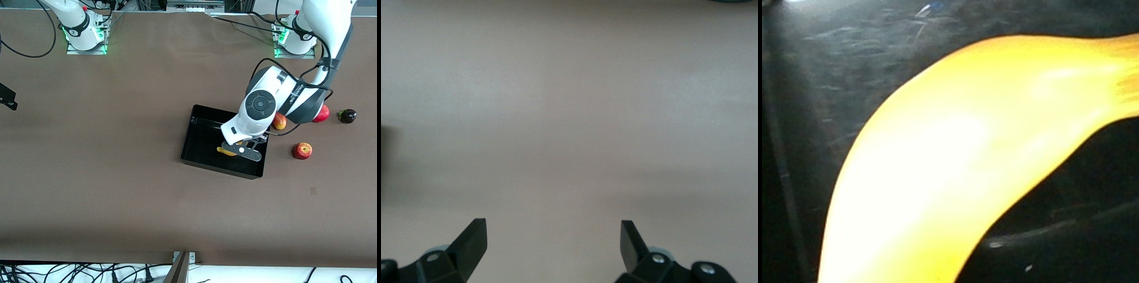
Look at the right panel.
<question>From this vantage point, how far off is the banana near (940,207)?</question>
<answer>Approximately 10.8 cm</answer>
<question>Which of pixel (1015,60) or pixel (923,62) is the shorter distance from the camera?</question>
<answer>Pixel (1015,60)</answer>
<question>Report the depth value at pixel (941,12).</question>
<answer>Approximately 29.1 cm</answer>
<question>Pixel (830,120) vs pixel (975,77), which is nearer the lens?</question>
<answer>Pixel (975,77)</answer>
